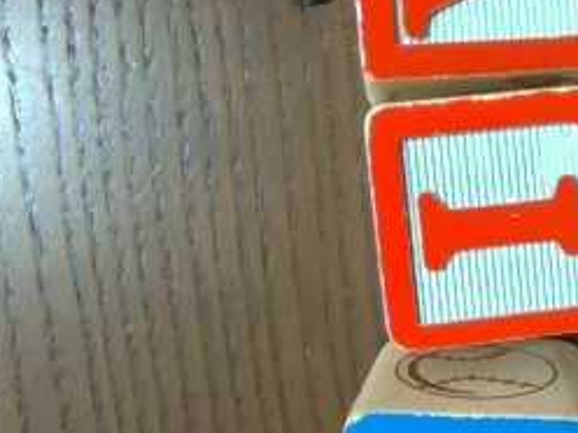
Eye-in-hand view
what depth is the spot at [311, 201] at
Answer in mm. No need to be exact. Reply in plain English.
I'd say 118 mm.
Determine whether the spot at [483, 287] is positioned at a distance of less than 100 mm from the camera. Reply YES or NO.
YES
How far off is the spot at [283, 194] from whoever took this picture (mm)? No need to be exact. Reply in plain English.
Looks like 119 mm.
